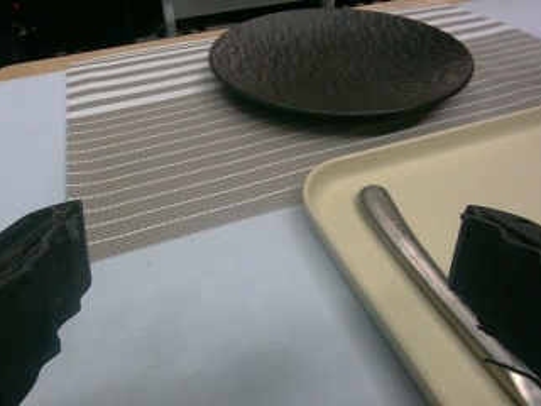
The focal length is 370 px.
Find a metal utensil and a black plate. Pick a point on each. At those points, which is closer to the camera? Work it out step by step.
Metal utensil: pixel (518, 379), depth: about 13.1 cm
Black plate: pixel (330, 63), depth: about 31.9 cm
Depths: 13.1 < 31.9
Closer to the camera: metal utensil
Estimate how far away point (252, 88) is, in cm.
27.4
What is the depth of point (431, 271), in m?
0.17
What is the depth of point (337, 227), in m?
0.19
